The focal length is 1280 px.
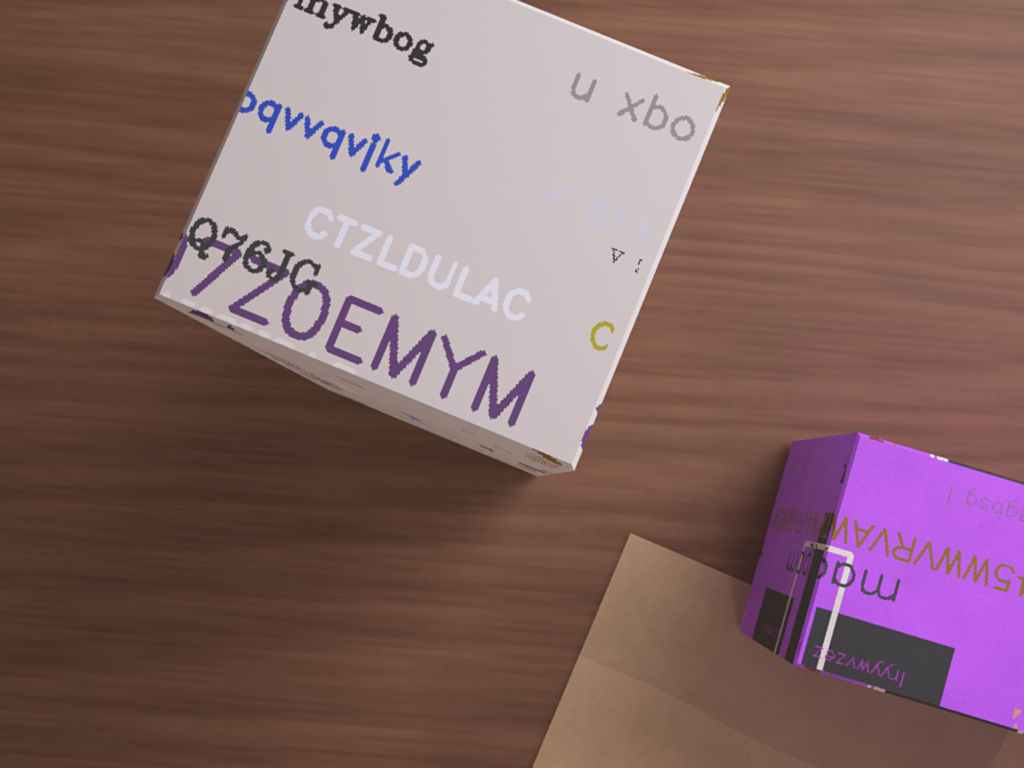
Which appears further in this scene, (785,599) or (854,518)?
(785,599)

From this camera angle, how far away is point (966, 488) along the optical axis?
33.5 cm

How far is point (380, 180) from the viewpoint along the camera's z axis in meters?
0.207

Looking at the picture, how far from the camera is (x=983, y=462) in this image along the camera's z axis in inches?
16.30

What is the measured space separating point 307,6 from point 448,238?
45mm

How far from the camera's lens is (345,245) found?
20.6cm

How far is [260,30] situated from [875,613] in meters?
0.265

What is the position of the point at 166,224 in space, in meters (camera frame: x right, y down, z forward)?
(-0.112, -0.052, 0.418)

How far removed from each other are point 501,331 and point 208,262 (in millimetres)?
48

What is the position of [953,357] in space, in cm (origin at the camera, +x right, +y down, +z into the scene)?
(14.3, -0.9, 41.6)

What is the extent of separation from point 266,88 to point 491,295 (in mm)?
50

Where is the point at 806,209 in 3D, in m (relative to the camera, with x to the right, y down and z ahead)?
(0.096, -0.057, 0.420)

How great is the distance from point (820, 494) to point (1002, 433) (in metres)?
0.095

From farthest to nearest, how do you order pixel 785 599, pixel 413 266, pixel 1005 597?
pixel 785 599 > pixel 1005 597 > pixel 413 266

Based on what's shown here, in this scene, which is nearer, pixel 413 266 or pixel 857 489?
pixel 413 266

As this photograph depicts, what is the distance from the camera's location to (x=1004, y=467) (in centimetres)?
41.4

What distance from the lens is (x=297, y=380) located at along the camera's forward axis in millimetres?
414

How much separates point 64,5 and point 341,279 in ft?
0.888

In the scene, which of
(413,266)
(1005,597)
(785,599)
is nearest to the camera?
(413,266)

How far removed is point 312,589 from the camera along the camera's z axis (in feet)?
1.342

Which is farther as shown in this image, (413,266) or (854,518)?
(854,518)

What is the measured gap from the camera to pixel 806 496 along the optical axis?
1.219ft

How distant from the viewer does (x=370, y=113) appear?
0.681 feet
